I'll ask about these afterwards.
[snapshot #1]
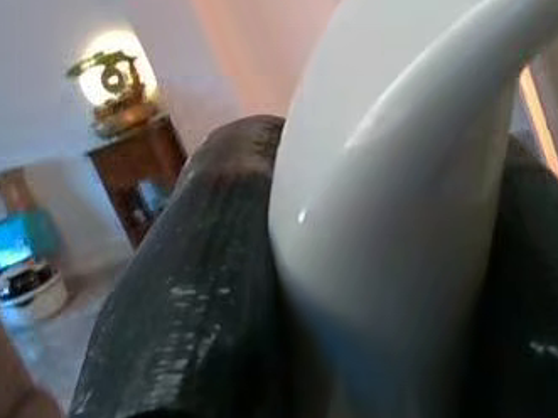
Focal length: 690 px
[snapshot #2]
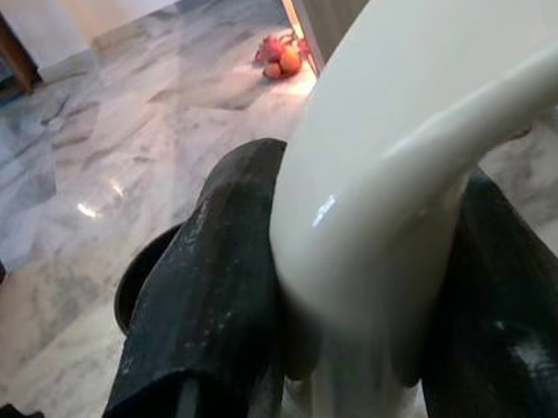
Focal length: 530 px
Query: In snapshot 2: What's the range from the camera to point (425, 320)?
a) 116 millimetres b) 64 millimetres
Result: b
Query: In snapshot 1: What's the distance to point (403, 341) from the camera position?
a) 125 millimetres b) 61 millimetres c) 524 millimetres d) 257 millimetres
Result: b
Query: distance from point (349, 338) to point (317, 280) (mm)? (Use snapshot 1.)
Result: 6 millimetres
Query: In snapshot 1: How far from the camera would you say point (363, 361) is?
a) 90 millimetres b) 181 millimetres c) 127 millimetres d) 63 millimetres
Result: d
